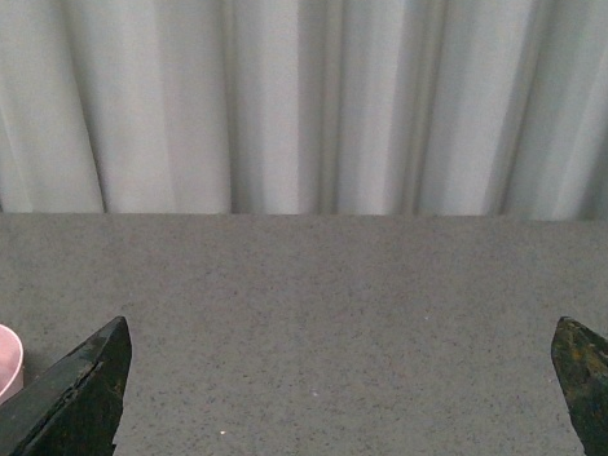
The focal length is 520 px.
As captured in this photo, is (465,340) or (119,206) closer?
(465,340)

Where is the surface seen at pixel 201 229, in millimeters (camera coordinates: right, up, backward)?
(-134, -2, -668)

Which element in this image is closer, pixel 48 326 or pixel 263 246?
pixel 48 326

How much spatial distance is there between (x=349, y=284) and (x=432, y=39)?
0.329m

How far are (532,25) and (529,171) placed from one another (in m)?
0.220

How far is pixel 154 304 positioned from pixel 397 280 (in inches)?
10.51

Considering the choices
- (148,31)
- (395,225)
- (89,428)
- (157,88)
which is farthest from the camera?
(395,225)

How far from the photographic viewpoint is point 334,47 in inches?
25.29

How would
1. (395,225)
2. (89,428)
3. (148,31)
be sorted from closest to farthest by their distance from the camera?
(89,428)
(148,31)
(395,225)

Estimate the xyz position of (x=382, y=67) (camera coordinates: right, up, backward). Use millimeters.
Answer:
(96, 197, -630)

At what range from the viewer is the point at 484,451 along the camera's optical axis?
1.319 feet

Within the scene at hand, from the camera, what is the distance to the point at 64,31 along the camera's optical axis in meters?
0.574

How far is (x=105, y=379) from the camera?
0.086 metres

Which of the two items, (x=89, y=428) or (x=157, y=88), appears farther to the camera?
(x=157, y=88)

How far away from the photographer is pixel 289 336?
503 mm

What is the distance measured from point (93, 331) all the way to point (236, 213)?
0.296m

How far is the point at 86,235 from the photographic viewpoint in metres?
0.650

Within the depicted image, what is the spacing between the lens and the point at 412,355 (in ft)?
1.590

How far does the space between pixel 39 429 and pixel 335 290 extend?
0.504m

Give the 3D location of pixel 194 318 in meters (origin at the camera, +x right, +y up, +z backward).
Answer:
(-0.111, -0.092, -0.523)

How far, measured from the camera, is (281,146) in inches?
26.60

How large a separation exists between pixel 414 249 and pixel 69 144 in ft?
1.483

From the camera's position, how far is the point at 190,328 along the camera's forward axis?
1.672 feet
